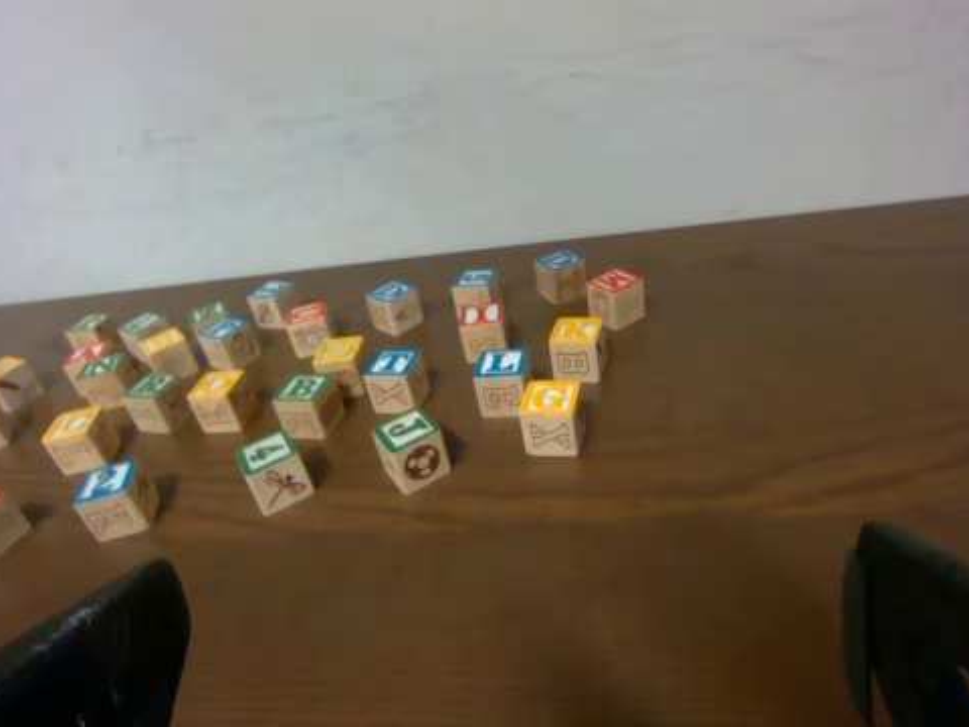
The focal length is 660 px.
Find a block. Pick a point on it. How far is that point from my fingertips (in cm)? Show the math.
Where the fingertips would meet: pixel (497, 601), depth ≈ 9.5 cm
Block: pixel (408, 437), depth ≈ 34.7 cm
Ahead = object depth - fingertip depth = 34.7 - 9.5 = 25.2 cm
Right of the fingertips ≈ -4.7 cm
Down from the fingertips ≈ 0.6 cm
Distance = sqrt(ahead^2 + right^2 + down^2) = sqrt(25.2^2 + (-4.7)^2 + 0.6^2) = 25.6 cm
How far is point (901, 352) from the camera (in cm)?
38.5
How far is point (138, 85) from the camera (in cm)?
57.2
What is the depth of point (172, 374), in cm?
49.9
